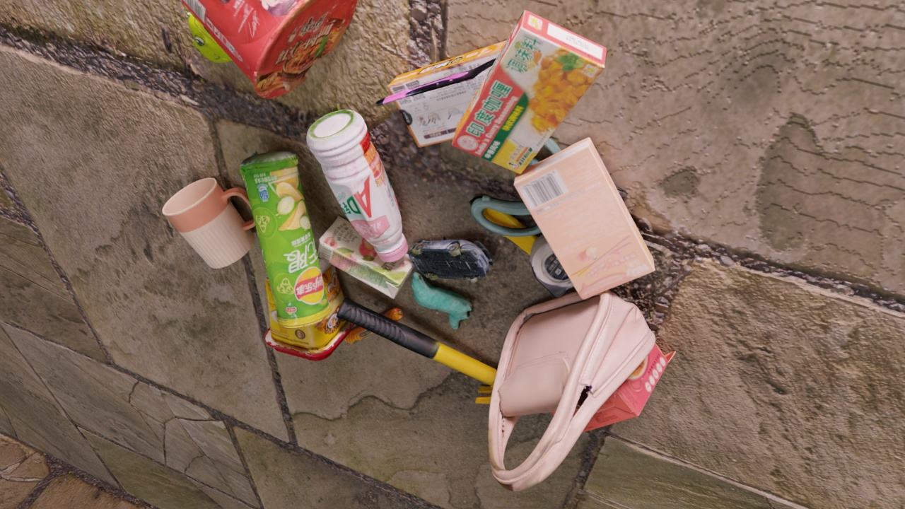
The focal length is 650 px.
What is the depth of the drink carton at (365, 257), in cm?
86.4
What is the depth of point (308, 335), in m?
0.900
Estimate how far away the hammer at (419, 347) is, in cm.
94.4
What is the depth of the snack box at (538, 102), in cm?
58.2
